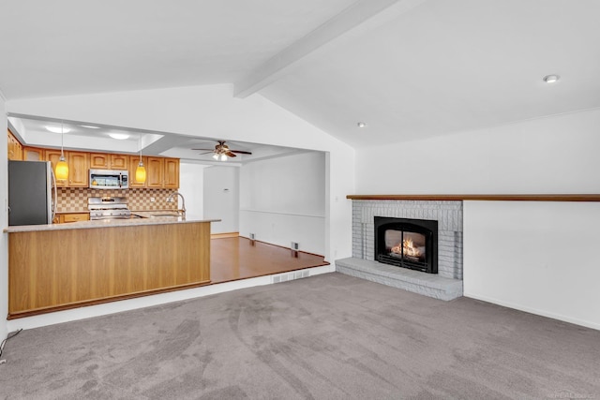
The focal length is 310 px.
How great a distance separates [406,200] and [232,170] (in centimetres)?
581

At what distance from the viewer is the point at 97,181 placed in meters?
6.64

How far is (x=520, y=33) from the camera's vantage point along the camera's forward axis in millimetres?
2545

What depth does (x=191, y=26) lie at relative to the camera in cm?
223

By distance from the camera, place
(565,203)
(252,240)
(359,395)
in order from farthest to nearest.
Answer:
(252,240) → (565,203) → (359,395)

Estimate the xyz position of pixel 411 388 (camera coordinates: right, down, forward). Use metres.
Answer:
(0.79, 1.33, 2.21)

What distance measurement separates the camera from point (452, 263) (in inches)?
175

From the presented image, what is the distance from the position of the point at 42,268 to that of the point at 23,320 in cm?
53

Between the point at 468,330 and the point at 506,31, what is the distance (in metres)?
2.77

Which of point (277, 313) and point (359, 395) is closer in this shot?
point (359, 395)

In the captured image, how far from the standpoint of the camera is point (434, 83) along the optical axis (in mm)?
3461

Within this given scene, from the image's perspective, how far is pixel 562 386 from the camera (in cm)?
223

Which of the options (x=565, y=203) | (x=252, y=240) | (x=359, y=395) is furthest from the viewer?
(x=252, y=240)

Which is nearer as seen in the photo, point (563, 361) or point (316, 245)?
point (563, 361)

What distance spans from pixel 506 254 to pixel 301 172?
414cm

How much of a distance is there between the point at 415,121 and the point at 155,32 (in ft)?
11.2

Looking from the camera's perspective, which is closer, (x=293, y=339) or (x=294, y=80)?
(x=293, y=339)

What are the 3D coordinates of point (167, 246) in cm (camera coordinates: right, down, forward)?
(-173, 61, 409)

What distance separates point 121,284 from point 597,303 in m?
5.20

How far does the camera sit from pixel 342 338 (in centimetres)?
297

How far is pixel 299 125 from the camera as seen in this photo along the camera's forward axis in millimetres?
5125

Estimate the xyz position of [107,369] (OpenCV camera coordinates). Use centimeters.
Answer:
(-150, 132, 244)

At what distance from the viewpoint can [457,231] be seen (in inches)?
173
